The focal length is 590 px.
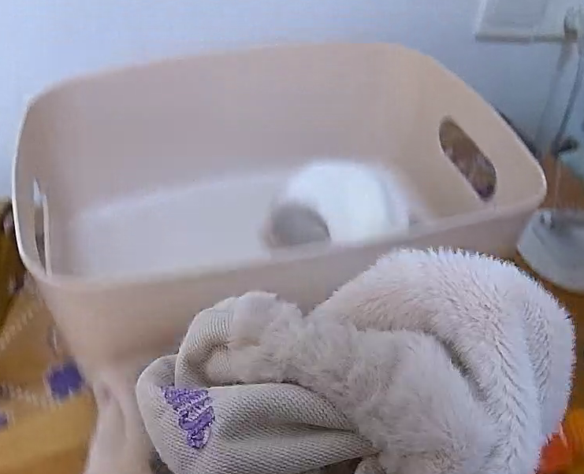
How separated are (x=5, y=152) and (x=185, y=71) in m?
0.159

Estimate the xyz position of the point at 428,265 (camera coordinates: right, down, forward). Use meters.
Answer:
(0.025, 0.005, 0.109)

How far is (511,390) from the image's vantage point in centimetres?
9.5

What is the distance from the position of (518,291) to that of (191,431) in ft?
0.221

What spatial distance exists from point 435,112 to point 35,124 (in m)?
0.289

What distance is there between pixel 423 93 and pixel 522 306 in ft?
1.193

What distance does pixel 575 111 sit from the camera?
65.6 cm

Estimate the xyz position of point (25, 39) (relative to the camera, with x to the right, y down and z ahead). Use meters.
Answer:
(-0.187, -0.147, 0.381)

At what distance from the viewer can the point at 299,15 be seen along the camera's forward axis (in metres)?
0.445

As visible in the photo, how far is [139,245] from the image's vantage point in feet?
1.407

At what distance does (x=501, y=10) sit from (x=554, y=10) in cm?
7.6

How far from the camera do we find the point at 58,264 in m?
0.393

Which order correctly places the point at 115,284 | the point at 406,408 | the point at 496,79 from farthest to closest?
the point at 496,79 → the point at 115,284 → the point at 406,408

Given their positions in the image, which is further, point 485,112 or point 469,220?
point 485,112

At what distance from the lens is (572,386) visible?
1.212ft

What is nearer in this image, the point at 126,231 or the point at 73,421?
the point at 73,421

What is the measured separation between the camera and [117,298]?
265mm

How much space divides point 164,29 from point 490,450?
0.394 m

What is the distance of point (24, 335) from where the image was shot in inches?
14.56

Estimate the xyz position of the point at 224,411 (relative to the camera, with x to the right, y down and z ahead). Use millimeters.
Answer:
(-13, 32, 108)

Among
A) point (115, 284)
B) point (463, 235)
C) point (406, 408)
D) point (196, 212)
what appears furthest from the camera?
point (196, 212)

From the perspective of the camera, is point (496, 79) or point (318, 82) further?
point (496, 79)

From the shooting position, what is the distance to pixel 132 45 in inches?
16.25
